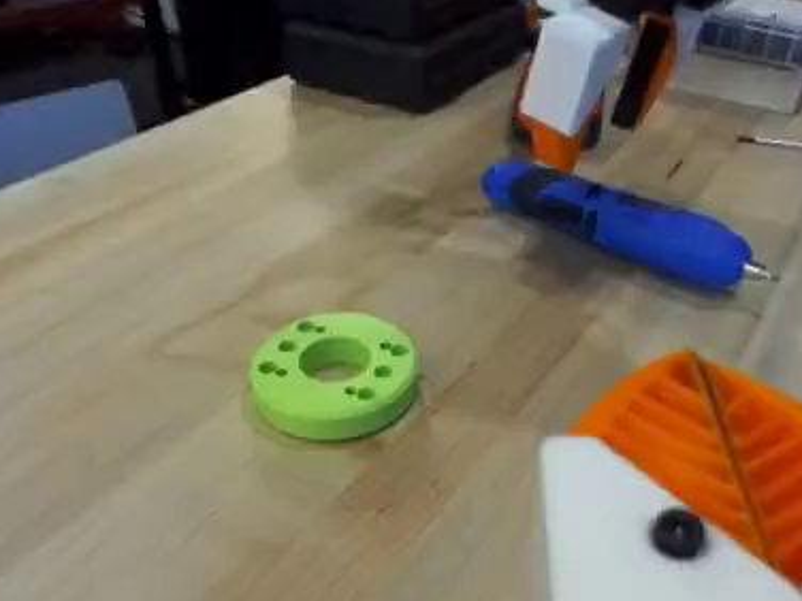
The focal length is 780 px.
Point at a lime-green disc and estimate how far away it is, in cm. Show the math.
Location: (333, 365)
Edges: (250, 377), (416, 377)
Size in the image = 416 - 250 = 166 px
Physical size ≈ 8.6 cm
Depth = focal length × physical size / size in the image = 780 × 8.6 / 166 = 40.4 cm
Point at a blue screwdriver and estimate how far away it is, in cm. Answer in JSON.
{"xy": [666, 237], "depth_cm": 51.0}
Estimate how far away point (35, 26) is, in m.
1.34
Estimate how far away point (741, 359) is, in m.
0.47
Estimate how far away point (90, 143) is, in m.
1.47
